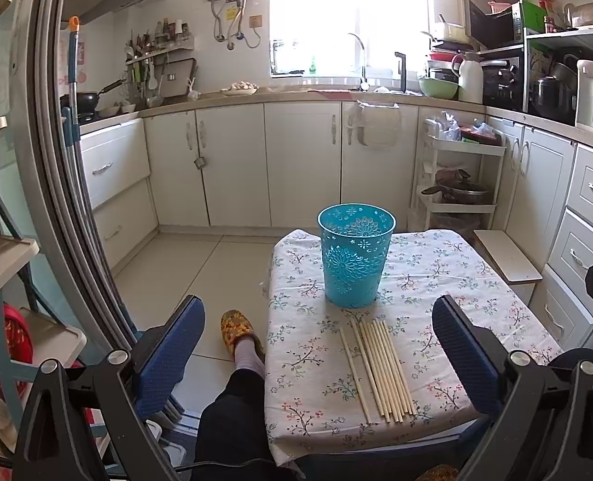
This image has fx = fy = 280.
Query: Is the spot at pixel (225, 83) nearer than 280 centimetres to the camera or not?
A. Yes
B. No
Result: A
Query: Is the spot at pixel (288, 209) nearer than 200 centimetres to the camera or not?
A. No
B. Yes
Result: B
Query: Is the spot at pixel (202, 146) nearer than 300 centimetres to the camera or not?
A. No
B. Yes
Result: B
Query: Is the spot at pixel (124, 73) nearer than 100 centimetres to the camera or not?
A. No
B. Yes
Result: A
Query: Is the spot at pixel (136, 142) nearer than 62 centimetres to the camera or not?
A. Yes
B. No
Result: B
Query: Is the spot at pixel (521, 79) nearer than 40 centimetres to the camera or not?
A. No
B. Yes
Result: A
